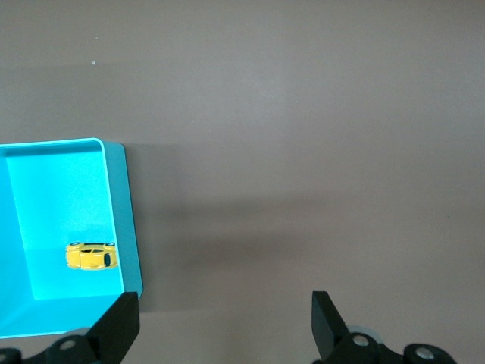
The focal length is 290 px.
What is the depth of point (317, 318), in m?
0.139
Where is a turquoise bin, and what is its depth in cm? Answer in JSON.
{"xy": [64, 189], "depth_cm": 55.5}
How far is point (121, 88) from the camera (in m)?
0.526
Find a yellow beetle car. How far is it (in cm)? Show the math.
Location: (83, 255)
Opposite edges: (92, 243), (92, 269)
Size in the image = 269 - 243 = 26 px
Real size ≈ 5.0 cm
Depth = focal length * real size / size in the image = 290 * 5.0 / 26 = 55.8 cm
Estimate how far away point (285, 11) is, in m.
0.508
